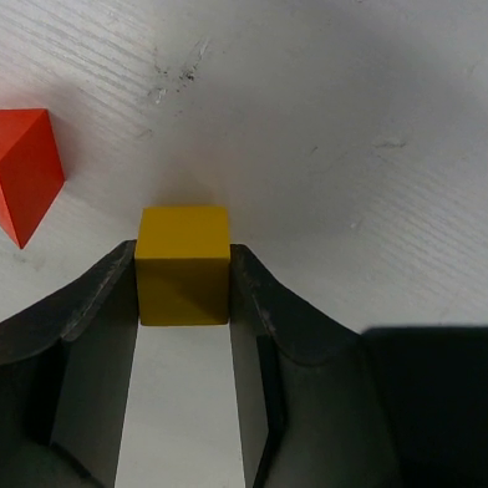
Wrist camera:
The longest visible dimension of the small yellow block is 1.4 inches.
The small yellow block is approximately 1.0 inches in width.
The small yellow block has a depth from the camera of 5.3 inches.
